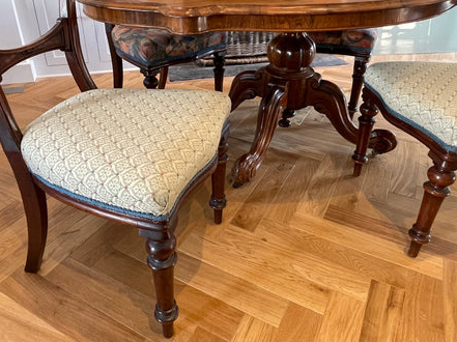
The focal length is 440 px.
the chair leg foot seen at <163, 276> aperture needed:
53 millimeters
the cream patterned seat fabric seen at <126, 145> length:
512 millimeters
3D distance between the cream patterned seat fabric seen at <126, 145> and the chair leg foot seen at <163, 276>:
354 millimeters
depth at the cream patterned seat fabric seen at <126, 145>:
1115 millimeters
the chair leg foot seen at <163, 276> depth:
1142 millimeters
